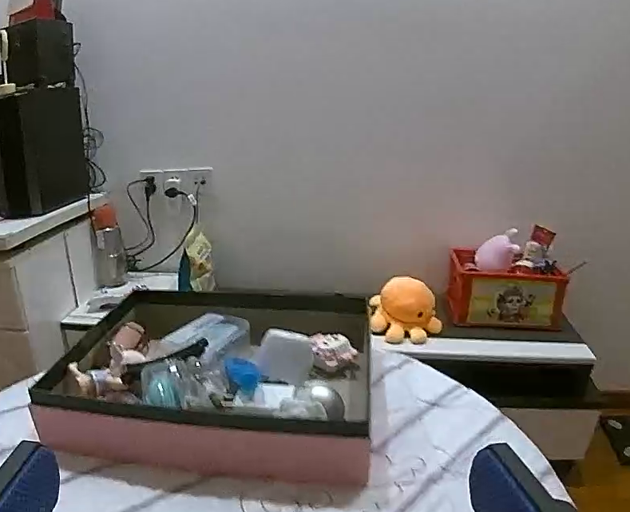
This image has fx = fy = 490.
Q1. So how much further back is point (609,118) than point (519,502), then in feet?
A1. 4.0 ft

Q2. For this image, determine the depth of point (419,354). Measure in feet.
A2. 3.8 ft

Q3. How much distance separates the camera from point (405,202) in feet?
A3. 4.8 ft

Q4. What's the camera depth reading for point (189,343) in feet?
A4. 1.6 ft

